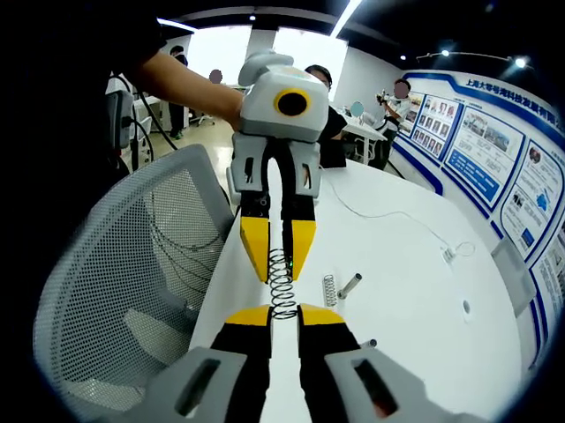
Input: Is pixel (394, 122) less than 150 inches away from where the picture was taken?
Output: Yes
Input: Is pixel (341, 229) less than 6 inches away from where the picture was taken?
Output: No
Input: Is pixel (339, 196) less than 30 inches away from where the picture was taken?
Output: Yes
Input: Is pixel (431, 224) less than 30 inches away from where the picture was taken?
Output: Yes
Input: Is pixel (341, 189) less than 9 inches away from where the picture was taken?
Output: No
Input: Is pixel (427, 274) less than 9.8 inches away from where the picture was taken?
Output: No
